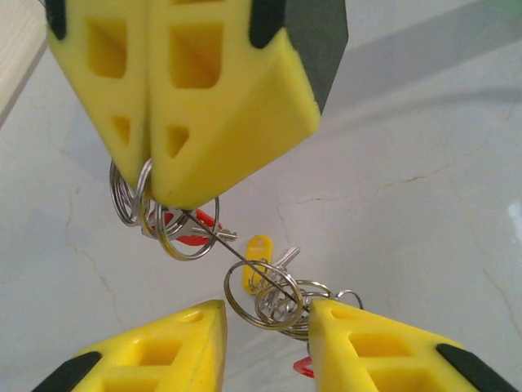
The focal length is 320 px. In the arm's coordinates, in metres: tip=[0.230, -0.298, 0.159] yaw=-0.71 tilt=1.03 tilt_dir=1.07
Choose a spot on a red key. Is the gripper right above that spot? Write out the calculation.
Red key: pixel (192, 229)
Going straight down, the gripper lands at: (338, 355)
Error right in the picture ≈ -0.011 m
Error up in the picture ≈ 0.017 m
Picture right, in the arm's axes = (cos(yaw), sin(yaw)) = (cos(-0.71), sin(-0.71)) = (0.758, -0.652)
Picture up, in the arm's axes = (-sin(yaw), cos(yaw)) = (0.652, 0.758)
Move = error right · picture right + error up · picture up = -0.011 · (0.758, -0.652) + 0.017 · (0.652, 0.758) = (0.003, 0.020) m
Goal = tip + move = (0.230, -0.298) + (0.003, 0.020) = (0.233, -0.278) m
Length of the move = √(0.003² + 0.020²) = 0.02022 m
Lined up (within 0.02 m)? 0.02022 ≥ 0.02, so no
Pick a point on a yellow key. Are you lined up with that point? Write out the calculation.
Yellow key: pixel (258, 249)
Going straight down, the gripper lands at: (338, 355)
Error right in the picture ≈ -0.054 m
Error up in the picture ≈ 0.079 m
Picture right, in the arm's axes = (cos(yaw), sin(yaw)) = (cos(-0.71), sin(-0.71)) = (0.758, -0.652)
Picture up, in the arm's axes = (-sin(yaw), cos(yaw)) = (0.652, 0.758)
Move = error right · picture right + error up · picture up = -0.054 · (0.758, -0.652) + 0.079 · (0.652, 0.758) = (0.011, 0.095) m
Goal = tip + move = (0.230, -0.298) + (0.011, 0.095) = (0.241, -0.203) m
Length of the move = √(0.011² + 0.095²) = 0.096 m
Lined up (within 0.02 m)? 0.096 ≥ 0.02, so no
